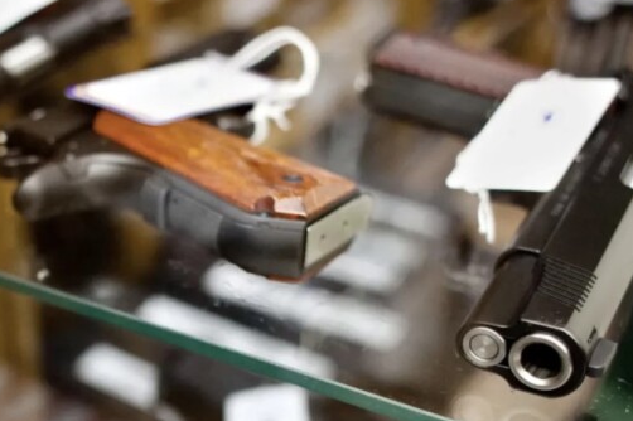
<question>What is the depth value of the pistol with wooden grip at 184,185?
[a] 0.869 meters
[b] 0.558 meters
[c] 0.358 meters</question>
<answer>[b]</answer>
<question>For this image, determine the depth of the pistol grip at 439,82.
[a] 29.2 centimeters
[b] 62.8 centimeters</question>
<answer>[b]</answer>
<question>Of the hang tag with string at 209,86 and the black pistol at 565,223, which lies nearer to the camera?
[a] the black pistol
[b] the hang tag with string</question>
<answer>[a]</answer>
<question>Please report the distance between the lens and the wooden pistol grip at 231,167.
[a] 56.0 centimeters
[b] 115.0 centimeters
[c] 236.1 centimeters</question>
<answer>[a]</answer>
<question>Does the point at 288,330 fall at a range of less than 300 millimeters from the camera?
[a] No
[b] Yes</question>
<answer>[a]</answer>
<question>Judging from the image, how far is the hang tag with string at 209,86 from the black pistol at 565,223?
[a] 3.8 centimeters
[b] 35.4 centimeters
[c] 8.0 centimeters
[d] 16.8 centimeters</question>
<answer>[d]</answer>
